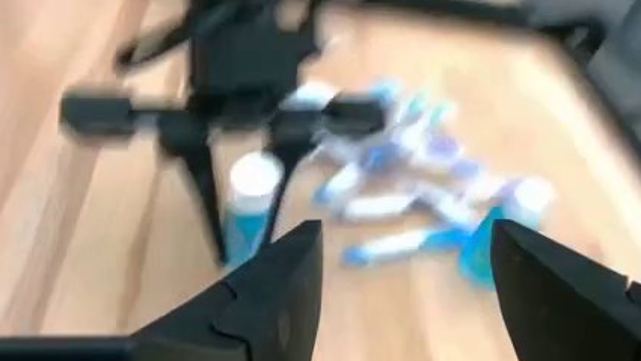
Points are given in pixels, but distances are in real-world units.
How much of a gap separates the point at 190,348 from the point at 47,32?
50.5 centimetres

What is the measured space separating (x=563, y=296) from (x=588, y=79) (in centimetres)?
64.1

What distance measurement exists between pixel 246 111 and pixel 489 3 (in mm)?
535

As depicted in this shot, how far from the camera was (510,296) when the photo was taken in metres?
0.09

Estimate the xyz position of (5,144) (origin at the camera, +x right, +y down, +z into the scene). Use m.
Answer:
(-0.228, -0.027, 0.370)

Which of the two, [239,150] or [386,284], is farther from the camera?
[239,150]

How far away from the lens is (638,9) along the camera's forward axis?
2.67m

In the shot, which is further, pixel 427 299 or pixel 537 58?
pixel 537 58

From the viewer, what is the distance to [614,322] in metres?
0.06

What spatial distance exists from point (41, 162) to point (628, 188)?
0.54 m

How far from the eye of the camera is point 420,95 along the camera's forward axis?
513mm

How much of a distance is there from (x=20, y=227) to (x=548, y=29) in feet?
2.21

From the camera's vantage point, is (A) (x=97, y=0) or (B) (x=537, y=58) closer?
(A) (x=97, y=0)

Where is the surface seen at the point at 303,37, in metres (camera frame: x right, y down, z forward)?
(-0.008, -0.071, 0.239)

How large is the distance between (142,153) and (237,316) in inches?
13.78

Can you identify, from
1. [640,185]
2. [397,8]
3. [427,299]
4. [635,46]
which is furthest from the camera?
[635,46]

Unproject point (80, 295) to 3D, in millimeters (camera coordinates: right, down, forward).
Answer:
(-143, 68, 307)

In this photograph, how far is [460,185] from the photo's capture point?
1.392 feet

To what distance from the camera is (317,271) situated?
0.318 feet

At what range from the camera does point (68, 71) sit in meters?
0.43

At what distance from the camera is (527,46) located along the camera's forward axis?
65.0 cm

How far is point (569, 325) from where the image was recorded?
71 millimetres

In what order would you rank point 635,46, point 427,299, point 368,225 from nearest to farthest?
point 427,299 → point 368,225 → point 635,46
